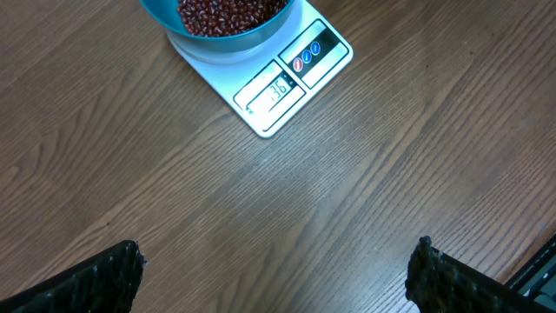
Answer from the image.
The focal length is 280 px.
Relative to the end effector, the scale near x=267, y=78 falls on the left.
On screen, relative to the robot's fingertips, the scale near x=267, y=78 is higher.
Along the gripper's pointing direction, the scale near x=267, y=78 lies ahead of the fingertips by 10.4 inches.
